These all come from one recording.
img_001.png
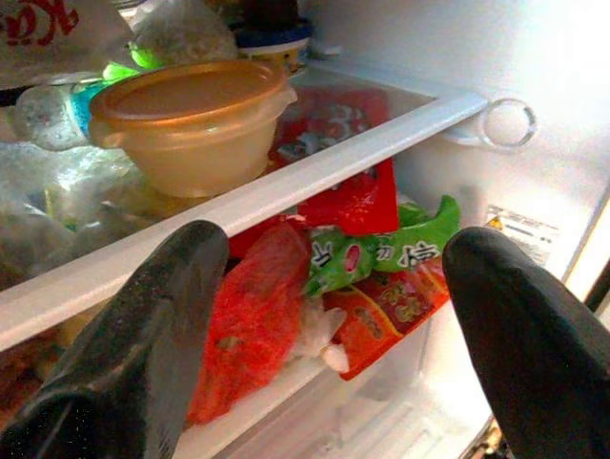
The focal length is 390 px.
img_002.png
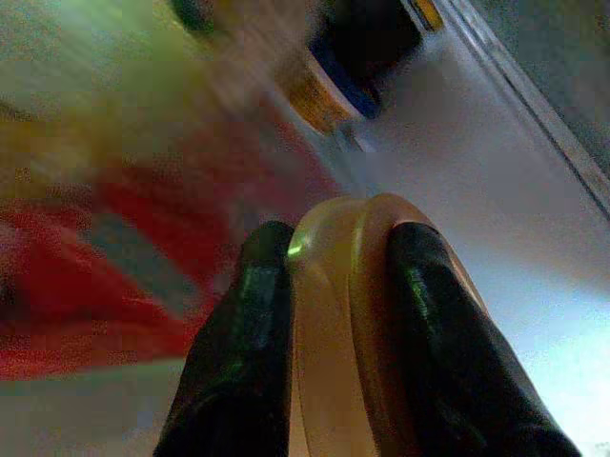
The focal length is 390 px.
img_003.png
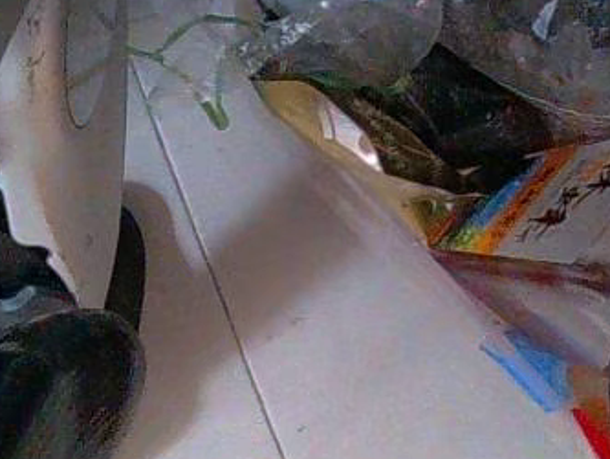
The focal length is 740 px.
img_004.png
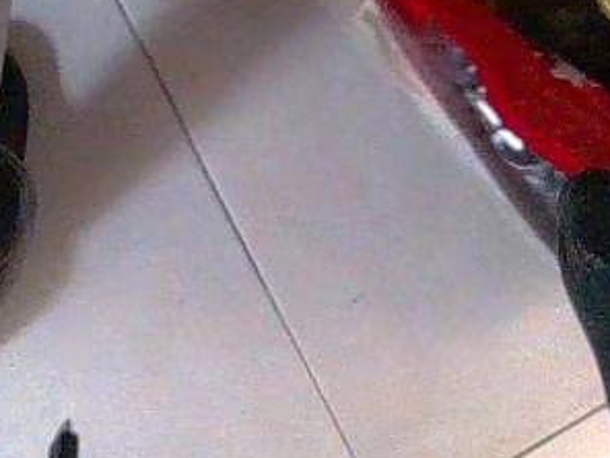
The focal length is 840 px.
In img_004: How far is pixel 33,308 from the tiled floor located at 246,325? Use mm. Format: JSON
{"answer_mm": 146}
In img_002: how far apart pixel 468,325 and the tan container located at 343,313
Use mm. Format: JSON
{"answer_mm": 23}
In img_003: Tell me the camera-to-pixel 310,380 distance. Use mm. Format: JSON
{"answer_mm": 531}
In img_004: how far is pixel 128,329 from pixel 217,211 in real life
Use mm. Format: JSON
{"answer_mm": 101}
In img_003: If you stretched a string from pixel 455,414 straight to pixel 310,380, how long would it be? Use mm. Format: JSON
{"answer_mm": 107}
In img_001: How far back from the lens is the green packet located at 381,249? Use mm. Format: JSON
{"answer_mm": 373}
